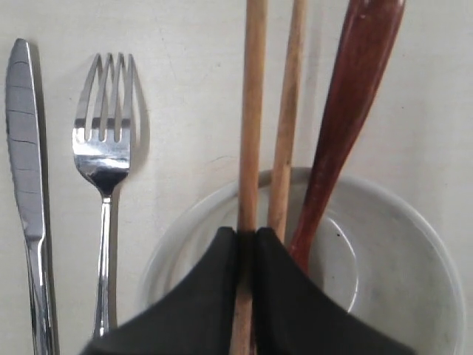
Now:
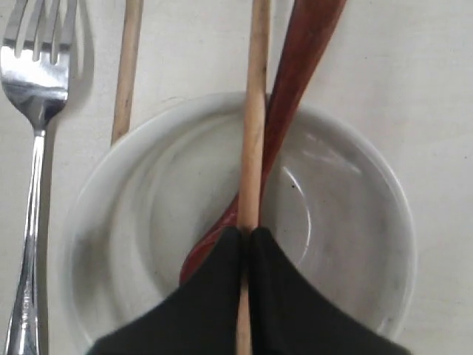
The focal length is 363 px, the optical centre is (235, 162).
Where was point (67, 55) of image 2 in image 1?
[128, 131]
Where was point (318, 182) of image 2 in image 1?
[363, 232]
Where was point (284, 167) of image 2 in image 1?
[329, 218]
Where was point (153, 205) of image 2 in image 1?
hidden
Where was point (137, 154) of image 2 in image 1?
[195, 225]
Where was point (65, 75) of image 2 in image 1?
[127, 150]
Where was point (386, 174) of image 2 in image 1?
[429, 235]
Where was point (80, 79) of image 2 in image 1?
[138, 147]
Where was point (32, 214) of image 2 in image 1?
[103, 268]
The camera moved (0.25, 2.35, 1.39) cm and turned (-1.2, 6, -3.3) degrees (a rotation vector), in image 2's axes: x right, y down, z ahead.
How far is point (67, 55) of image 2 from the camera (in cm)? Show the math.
In image 1: (128, 131)
Lens distortion: small
Without the rotation = (128, 131) rotated by (1.2, -6, 3.3) degrees = (87, 115)
Disparity in y = 115 - 55 = 60 px
Pixels from centre = 115 - 162 = -47 px
Depth = (focal length × move down - pixels from centre × move ahead) / disparity = (363 × 2.35 - (-47) × 1.39) / 60 = (853.05 - (-65.33)) / 60 = 918.38 / 60 = 15.3 cm
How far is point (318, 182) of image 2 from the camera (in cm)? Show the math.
In image 1: (363, 232)
Lens distortion: small
Without the rotation = (363, 232) rotated by (1.2, -6, 3.3) degrees = (317, 228)
Disparity in y = 228 - 182 = 46 px
Pixels from centre = 228 - 162 = 66 px
Depth = (focal length × move down - pixels from centre × move ahead) / disparity = (363 × 2.35 - 66 × 1.39) / 46 = (853.05 - 91.74) / 46 = 761.31 / 46 = 16.6 cm
